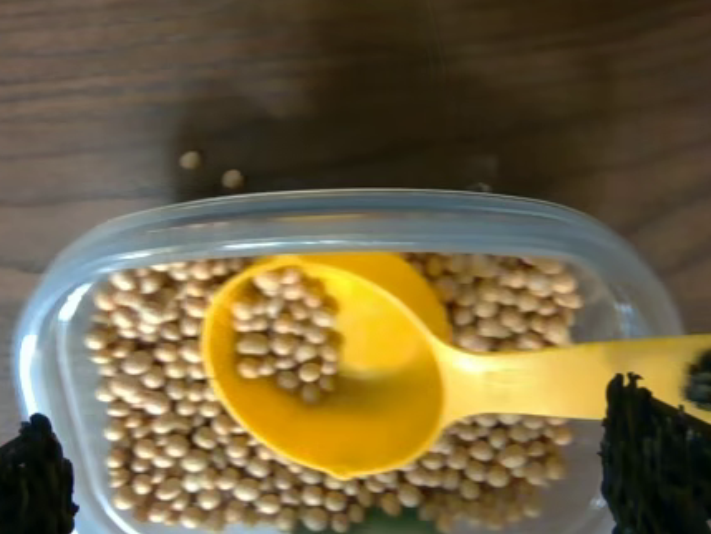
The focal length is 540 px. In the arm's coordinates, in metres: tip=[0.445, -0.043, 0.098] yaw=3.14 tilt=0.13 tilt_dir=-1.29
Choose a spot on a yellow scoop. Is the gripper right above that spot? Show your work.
Yellow scoop: at (416, 383)
Going straight down, the gripper lands at: (323, 315)
Error right in the image ≈ 0.025 m
Error up in the image ≈ -0.014 m
Image right, in the arm's axes = (cos(yaw), sin(yaw)) = (cos(3.14), sin(3.14)) = (-1.000, 0.002)
Image up, in the arm's axes = (-sin(yaw), cos(yaw)) = (-0.002, -1.000)
Move = error right * image right + error up * image up = 0.025 * (-1.000, 0.002) + (-0.014) * (-0.002, -1.000) = (-0.025, 0.014) m
Goal = tip + move = (0.445, -0.043) + (-0.025, 0.014) = (0.420, -0.029) m
Length of the move = sqrt((-0.025)^2 + 0.014^2) = 0.029 m
Lined up (within 0.02 m)? 0.029 >= 0.02, so no
